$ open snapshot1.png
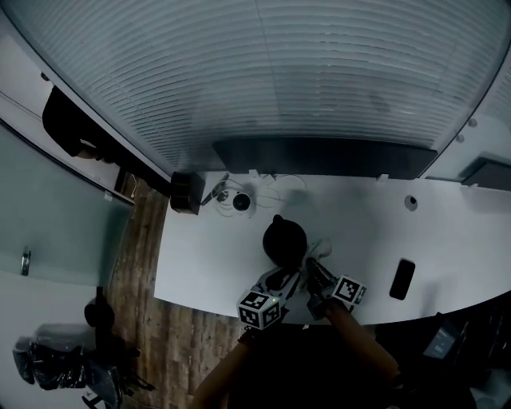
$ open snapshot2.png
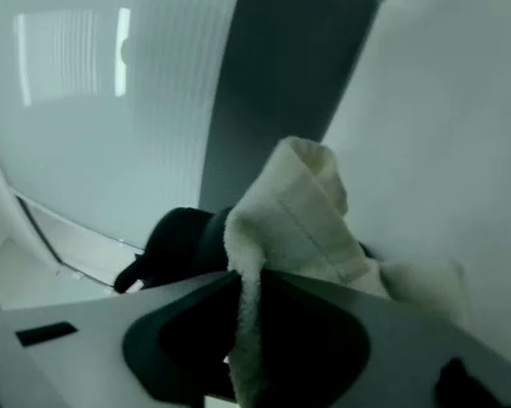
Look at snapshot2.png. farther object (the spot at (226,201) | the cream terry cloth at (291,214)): spot at (226,201)
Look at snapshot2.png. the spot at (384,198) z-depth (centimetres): 19
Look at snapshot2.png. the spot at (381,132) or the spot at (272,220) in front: spot at (272,220)
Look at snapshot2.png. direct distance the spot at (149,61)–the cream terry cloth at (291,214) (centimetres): 45
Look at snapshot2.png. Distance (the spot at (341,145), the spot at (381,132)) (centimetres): 10
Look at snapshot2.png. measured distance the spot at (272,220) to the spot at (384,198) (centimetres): 15
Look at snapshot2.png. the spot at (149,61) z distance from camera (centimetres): 32
